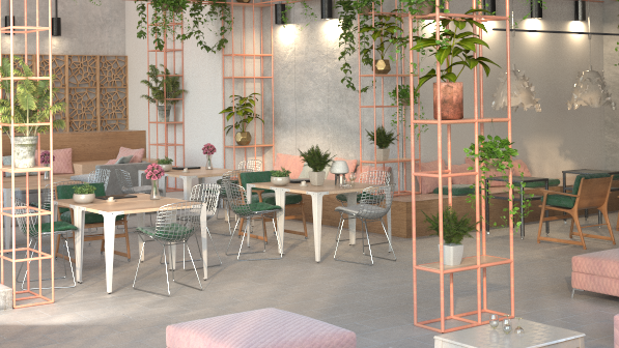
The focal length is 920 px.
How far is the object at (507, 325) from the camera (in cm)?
596.2
